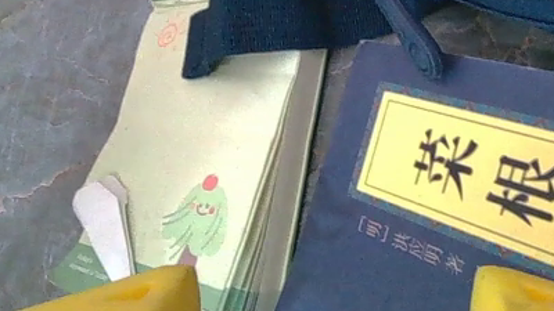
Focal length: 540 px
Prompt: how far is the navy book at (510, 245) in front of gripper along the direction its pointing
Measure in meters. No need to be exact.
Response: 0.03

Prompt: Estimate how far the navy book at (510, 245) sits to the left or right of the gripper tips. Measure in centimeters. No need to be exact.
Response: right by 4

